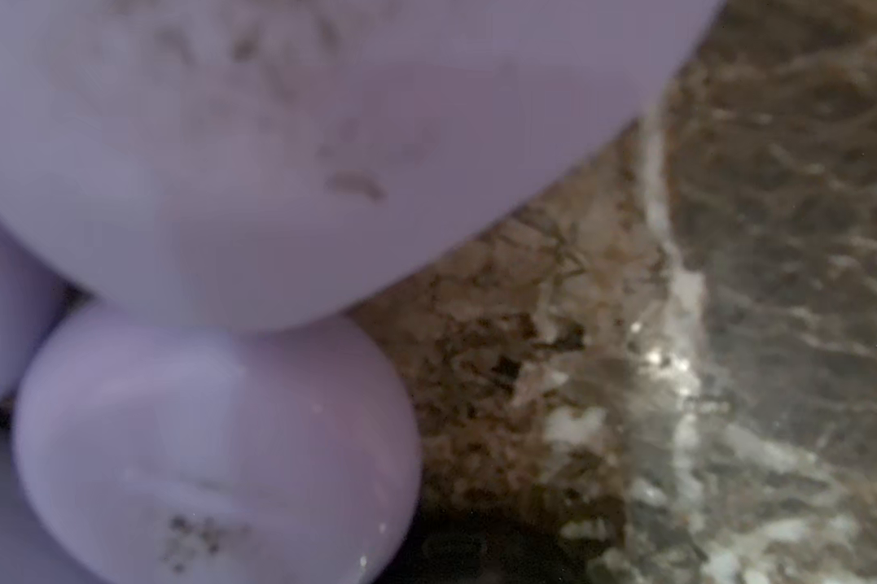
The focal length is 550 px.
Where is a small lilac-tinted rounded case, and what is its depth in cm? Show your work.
Location: (219, 459)
Edge pixels: (15, 454), (419, 478)
Apparent span = sqrt((419 - 15)^2 + (478 - 454)^2) = 405 px
Actual span: about 4.6 cm
Depth = focal length * actual span / apparent span = 550 * 4.6 / 405 = 6.2 cm
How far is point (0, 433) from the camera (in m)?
0.08
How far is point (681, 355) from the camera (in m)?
0.07
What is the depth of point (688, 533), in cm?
9.1
